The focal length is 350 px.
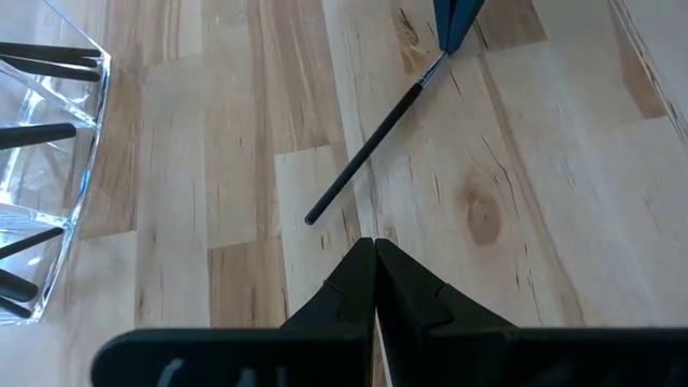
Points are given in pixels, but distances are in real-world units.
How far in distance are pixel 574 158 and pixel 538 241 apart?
0.169 feet

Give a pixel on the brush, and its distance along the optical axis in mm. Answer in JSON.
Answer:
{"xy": [371, 145], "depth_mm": 202}

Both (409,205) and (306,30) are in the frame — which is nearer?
(409,205)

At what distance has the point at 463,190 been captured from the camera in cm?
18.9

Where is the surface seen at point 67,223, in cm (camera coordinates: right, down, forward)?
(-17.1, 1.6, 21.1)

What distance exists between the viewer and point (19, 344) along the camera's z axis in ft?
0.635

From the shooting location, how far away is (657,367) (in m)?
0.037

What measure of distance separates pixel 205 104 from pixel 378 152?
0.119 metres

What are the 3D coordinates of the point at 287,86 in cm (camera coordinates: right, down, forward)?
(-3.8, -7.1, 22.4)

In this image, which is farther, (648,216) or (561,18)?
(561,18)

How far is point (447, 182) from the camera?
192 mm

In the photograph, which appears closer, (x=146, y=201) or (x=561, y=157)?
(x=561, y=157)

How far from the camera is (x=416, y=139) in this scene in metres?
0.202

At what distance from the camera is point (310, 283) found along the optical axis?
0.184 meters

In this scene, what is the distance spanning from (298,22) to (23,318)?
0.244 metres

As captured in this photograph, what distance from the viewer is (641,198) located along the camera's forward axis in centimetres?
17.7

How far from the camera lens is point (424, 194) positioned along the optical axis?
0.192 m

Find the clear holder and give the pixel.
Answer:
(54, 172)

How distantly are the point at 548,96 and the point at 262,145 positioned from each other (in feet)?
0.560
